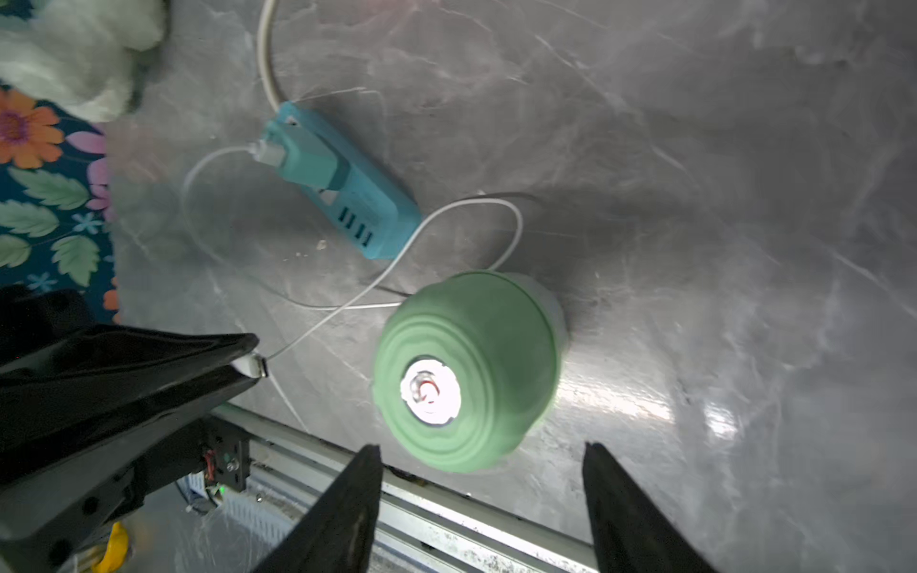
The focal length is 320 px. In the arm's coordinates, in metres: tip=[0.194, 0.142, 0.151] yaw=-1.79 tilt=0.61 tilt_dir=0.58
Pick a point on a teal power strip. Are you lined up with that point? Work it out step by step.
Teal power strip: pixel (342, 189)
Spot straight below the gripper: (523, 403)
Offset right in the image ≈ -0.179 m
Offset up in the image ≈ 0.111 m
Image right, in the arm's axes = (cos(yaw), sin(yaw)) = (cos(-1.79), sin(-1.79)) = (-0.217, -0.976)
Image up, in the arm's axes = (-sin(yaw), cos(yaw)) = (0.976, -0.217)
Move = offset right · image right + offset up · image up = -0.179 · (-0.217, -0.976) + 0.111 · (0.976, -0.217) = (0.147, 0.151) m
Goal = tip + move = (0.194, 0.142) + (0.147, 0.151) = (0.341, 0.293) m
Length of the move = √(0.147² + 0.151²) = 0.211 m
Lined up (within 0.02 m)? 0.211 ≥ 0.02, so no
